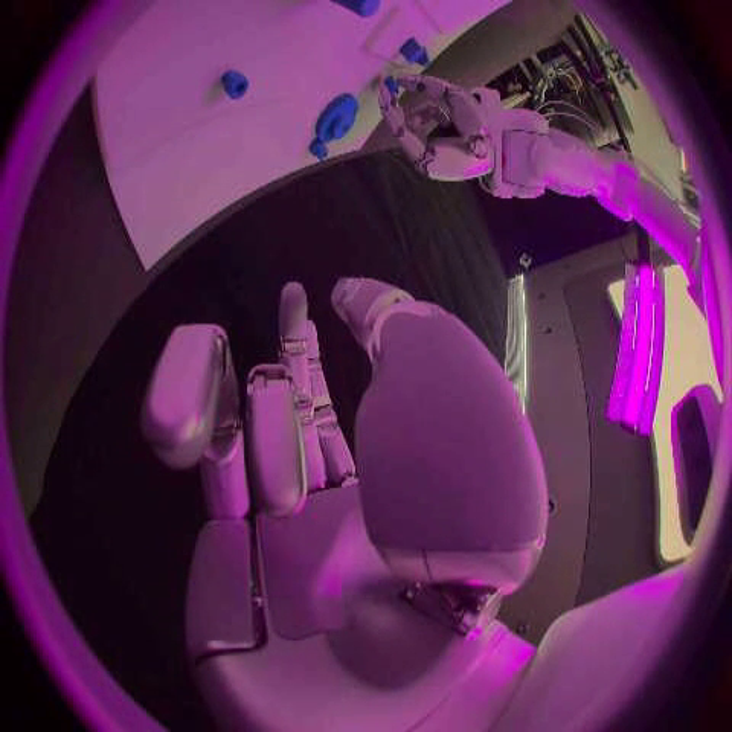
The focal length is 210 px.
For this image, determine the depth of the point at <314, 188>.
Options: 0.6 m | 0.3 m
0.3 m
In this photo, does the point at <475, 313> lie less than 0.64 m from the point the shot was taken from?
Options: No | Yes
No
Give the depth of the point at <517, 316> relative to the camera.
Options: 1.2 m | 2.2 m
2.2 m
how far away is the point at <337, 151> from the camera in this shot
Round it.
0.3 m
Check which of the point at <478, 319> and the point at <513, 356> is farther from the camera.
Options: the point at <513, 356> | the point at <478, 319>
the point at <513, 356>
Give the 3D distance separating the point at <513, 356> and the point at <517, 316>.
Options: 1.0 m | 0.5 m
0.5 m
